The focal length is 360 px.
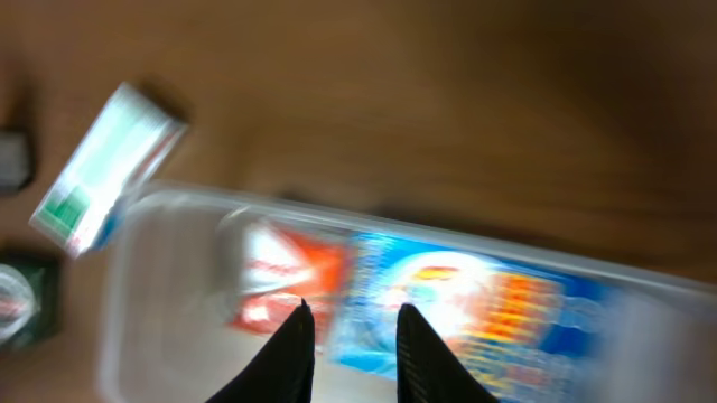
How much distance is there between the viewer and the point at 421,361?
6.5 centimetres

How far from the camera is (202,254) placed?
29.4 cm

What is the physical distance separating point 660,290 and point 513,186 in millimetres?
131

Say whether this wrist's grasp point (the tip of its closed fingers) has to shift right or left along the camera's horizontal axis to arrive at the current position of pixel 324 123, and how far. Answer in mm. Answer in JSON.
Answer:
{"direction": "left", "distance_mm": 23}

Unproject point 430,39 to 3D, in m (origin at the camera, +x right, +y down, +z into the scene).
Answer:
(0.056, -0.119, 0.268)

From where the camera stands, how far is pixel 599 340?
25.3 cm

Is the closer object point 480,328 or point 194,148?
point 480,328

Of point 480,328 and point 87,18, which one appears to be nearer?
point 480,328

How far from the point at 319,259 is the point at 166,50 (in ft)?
0.669

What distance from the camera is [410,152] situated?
275 mm

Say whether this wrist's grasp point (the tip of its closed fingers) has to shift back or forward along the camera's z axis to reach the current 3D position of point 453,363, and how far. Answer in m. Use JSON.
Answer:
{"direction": "back", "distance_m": 0.030}

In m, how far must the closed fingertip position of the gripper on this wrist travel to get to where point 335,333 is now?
0.176

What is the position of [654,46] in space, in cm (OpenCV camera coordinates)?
(21.3, -10.9, 25.6)

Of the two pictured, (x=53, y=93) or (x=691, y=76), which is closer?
(x=691, y=76)

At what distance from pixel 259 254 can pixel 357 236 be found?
8.0 cm

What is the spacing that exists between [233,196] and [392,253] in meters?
0.134

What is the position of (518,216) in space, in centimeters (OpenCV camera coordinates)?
(12.2, 1.2, 27.2)

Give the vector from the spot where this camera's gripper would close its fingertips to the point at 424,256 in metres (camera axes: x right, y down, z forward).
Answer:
(0.047, 0.004, 0.153)

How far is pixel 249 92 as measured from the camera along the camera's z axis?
282 mm

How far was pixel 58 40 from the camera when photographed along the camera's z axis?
0.291 m

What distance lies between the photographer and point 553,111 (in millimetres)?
264

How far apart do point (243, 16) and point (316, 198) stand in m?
0.151

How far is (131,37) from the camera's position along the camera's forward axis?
286 millimetres

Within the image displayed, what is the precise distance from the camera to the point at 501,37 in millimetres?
264

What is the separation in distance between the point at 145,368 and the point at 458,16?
37.8 centimetres
